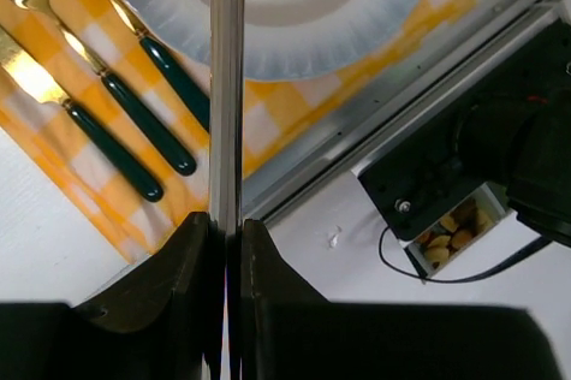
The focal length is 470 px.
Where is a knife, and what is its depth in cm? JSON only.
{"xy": [27, 72], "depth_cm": 28.1}
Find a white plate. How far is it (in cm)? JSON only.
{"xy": [323, 11], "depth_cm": 28.9}
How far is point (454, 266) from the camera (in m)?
0.399
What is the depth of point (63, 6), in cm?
27.8
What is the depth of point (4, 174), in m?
0.300
